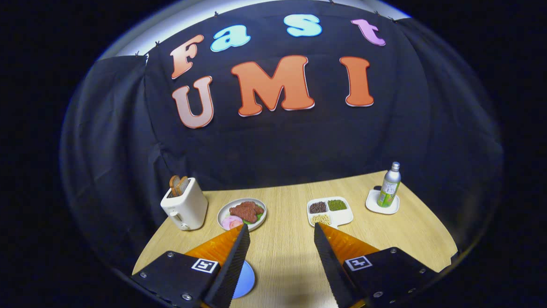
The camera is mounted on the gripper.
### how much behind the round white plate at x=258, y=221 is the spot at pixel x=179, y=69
0.146 m

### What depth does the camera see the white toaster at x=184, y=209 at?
0.450 m

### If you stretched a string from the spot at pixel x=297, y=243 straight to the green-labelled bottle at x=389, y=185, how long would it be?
0.378 m

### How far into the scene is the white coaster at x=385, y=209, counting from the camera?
0.413 m

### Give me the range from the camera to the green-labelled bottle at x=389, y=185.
0.402 m

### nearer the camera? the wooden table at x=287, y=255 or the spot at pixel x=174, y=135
the wooden table at x=287, y=255

